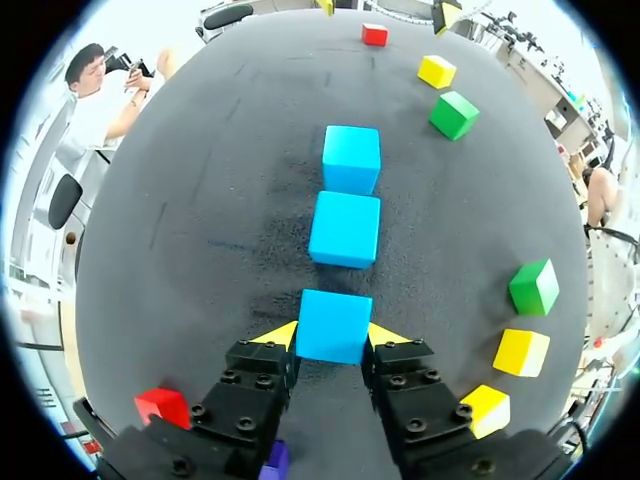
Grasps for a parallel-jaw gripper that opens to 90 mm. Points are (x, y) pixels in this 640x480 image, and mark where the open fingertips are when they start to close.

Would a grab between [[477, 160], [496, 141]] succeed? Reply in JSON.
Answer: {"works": false, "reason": "misses"}

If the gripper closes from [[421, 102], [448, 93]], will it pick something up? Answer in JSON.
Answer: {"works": false, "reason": "slips"}

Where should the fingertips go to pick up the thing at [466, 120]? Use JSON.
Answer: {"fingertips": [[413, 99], [476, 155]]}

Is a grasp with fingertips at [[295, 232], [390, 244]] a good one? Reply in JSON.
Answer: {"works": true}

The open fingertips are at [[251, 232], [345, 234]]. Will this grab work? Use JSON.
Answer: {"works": false, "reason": "finger_hits_object"}

